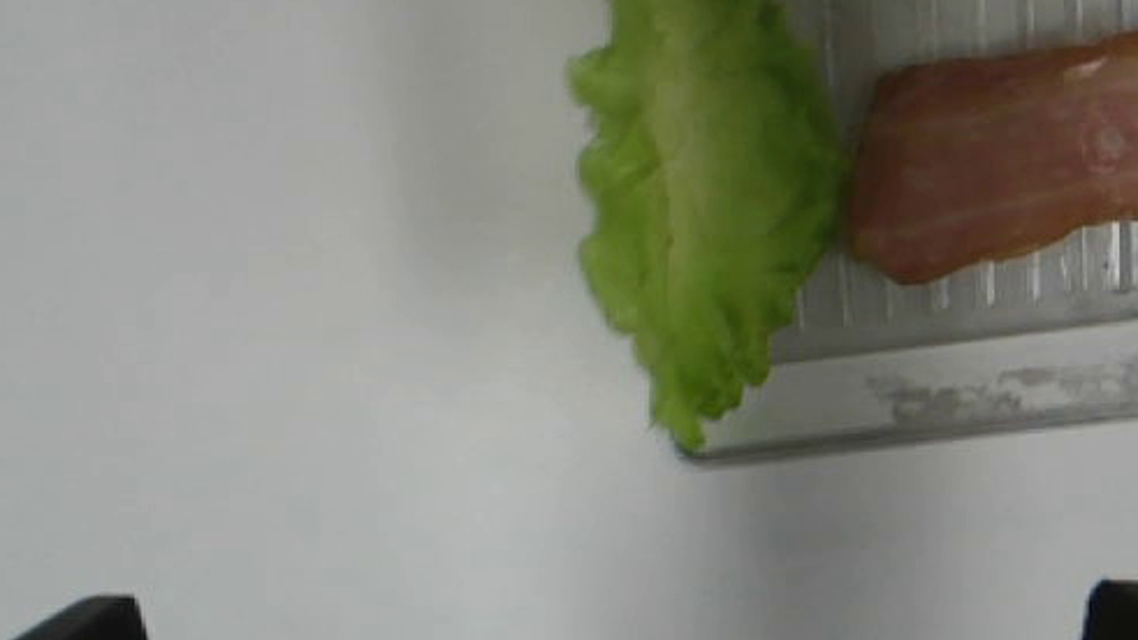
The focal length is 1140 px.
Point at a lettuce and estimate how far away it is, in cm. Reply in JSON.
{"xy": [708, 165], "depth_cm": 24.8}
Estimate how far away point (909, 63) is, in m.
0.261
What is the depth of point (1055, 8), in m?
0.258
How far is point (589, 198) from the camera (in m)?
0.269
